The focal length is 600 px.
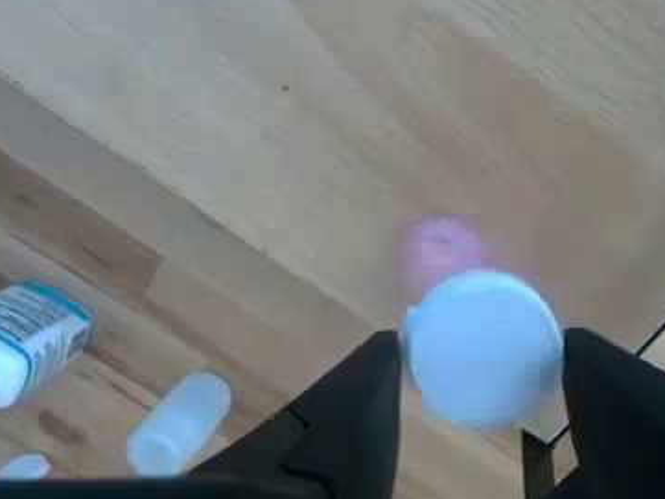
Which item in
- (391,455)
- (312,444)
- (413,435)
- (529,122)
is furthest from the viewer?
(413,435)

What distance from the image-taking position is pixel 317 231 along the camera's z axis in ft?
0.543

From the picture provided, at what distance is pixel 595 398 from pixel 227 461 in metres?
0.053

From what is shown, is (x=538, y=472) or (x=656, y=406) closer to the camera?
(x=656, y=406)

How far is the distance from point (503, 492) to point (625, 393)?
0.323m

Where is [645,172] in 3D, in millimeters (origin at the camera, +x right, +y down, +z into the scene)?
(77, -19, 138)

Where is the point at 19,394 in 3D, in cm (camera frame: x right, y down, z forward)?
(-16.1, 7.6, 34.2)

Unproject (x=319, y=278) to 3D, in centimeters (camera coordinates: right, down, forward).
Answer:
(-0.3, 0.8, 17.0)

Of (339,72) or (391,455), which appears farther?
(339,72)

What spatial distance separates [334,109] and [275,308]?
0.704ft

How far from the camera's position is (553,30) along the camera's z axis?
0.133m

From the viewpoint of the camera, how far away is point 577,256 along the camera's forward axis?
0.490 ft

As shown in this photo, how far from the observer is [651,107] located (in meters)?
0.133

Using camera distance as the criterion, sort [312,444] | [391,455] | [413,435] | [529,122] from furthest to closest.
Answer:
[413,435], [529,122], [391,455], [312,444]

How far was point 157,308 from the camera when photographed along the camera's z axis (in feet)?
1.223

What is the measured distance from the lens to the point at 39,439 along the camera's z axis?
16.81 inches

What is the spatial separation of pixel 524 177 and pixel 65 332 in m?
0.300

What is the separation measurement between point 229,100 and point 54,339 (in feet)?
0.813

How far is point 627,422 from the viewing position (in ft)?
0.239

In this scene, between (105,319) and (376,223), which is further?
(105,319)

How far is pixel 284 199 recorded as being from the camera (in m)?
0.165

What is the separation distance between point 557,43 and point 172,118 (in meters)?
0.100

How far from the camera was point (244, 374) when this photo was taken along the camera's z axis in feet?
1.227
